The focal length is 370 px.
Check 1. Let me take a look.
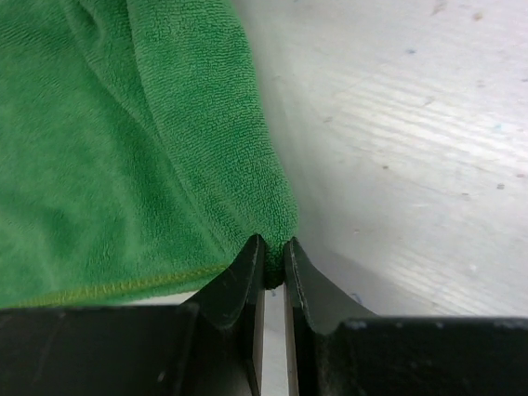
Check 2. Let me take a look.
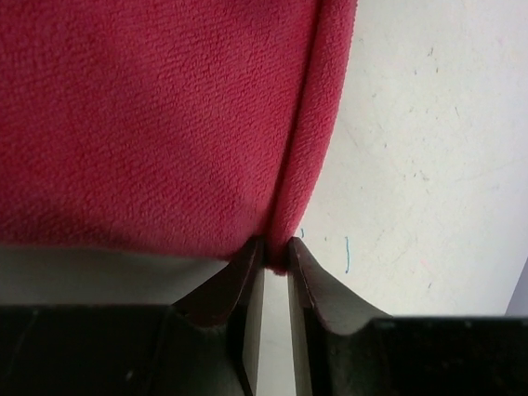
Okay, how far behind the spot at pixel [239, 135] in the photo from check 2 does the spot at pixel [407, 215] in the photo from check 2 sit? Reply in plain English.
Around 11.2 cm deeper.
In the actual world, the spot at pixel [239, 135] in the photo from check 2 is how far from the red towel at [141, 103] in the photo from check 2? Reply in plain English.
Straight line: 3.8 cm.
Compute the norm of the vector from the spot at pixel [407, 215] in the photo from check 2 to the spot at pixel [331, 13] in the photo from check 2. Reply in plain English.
They're about 15.1 cm apart.
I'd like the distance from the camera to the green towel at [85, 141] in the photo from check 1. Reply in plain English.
17.7 cm or so.
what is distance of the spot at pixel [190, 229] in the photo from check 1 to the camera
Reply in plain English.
I'd say 16.6 cm.
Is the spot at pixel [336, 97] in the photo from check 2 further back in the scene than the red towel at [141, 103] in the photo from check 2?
Yes.
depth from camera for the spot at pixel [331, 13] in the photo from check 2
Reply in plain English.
I'd say 14.4 cm.
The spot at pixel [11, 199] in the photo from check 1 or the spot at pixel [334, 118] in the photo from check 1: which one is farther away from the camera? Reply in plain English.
The spot at pixel [11, 199] in the photo from check 1, by depth.
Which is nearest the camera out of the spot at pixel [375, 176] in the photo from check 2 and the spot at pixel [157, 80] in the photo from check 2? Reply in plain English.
Going with the spot at pixel [157, 80] in the photo from check 2.
